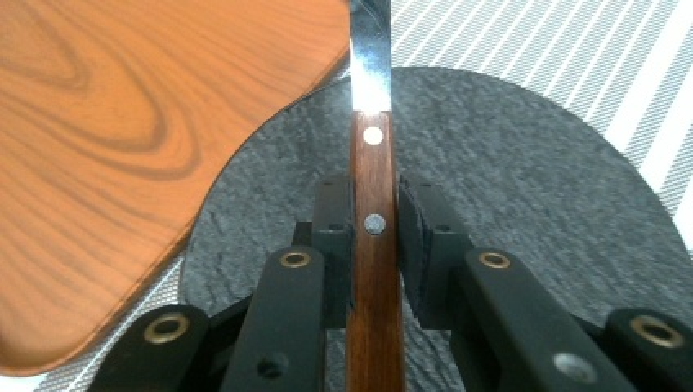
the point at (x=280, y=265) observed depth (inches): 2.8
est. distance the point at (x=538, y=268) to the point at (x=183, y=209) (inches): 6.7
the point at (x=600, y=244) camera distance (inches): 6.1
the point at (x=281, y=118) → the point at (x=293, y=87) length (inches): 1.5
lens-to-point at (x=281, y=118) distance (inches): 6.8
depth at the point at (x=183, y=209) (inches): 7.1
the point at (x=339, y=89) distance from the point at (x=600, y=244) (inches): 5.5
